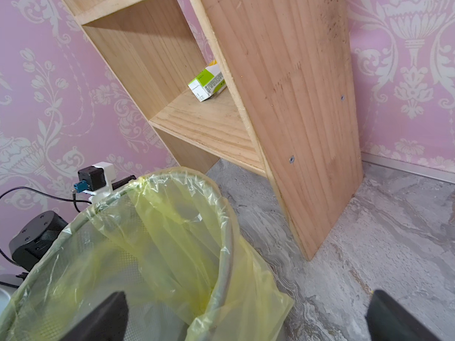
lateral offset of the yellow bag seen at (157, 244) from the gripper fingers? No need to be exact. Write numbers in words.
left five inches

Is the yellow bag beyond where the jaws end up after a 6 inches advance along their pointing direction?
yes

